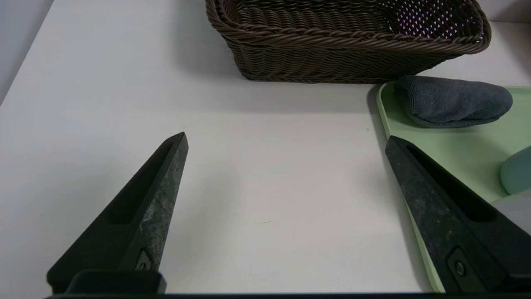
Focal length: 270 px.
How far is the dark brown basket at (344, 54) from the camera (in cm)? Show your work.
Actual span ≈ 27.1 cm
Opposite edges: (225, 42), (490, 42)
Span in the image = 490 − 225 = 265 px
Depth = focal length × actual span / span in the image = 270 × 27.1 / 265 = 27.6 cm
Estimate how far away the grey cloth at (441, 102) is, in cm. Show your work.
Actual span ≈ 12.7 cm
Opposite edges: (404, 99), (509, 110)
Span in the image = √((509 − 404)² + (110 − 99)²) = 106 px
Depth = focal length × actual span / span in the image = 270 × 12.7 / 106 = 32.3 cm
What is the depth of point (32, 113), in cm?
28.5
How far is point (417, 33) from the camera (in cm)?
35.8
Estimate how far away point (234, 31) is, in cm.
23.7
